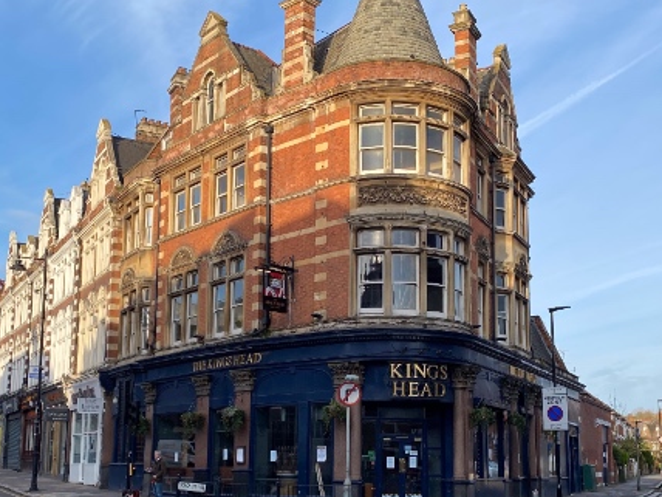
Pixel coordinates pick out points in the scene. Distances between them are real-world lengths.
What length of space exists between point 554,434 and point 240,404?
12989mm

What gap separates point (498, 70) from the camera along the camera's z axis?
37.9 metres

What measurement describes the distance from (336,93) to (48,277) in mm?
34100

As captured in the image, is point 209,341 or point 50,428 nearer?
point 209,341

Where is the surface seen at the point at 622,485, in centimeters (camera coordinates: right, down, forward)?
(1813, 1472, 5649)

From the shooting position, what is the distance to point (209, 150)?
36.0 metres

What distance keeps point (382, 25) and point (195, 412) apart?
602 inches

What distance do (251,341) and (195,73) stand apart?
12.8m

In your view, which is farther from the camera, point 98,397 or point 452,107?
point 98,397

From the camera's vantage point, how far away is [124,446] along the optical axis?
132ft

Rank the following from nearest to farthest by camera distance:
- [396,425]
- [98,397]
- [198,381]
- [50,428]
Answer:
[396,425] → [198,381] → [98,397] → [50,428]

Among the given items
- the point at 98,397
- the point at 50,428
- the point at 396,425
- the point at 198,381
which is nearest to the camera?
the point at 396,425

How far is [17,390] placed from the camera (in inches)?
2408

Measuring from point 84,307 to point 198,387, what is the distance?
16708 millimetres

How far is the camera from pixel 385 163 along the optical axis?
2908 cm

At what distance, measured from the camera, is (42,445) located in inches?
2042

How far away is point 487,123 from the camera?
3560cm

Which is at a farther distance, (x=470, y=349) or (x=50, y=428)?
(x=50, y=428)

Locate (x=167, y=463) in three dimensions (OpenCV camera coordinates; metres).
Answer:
(-6.26, 8.25, 35.64)

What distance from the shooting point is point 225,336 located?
33.4 metres

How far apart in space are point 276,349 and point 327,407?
11.2ft

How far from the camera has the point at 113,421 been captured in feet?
136

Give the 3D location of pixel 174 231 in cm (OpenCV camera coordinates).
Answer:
(-648, -71, 3829)
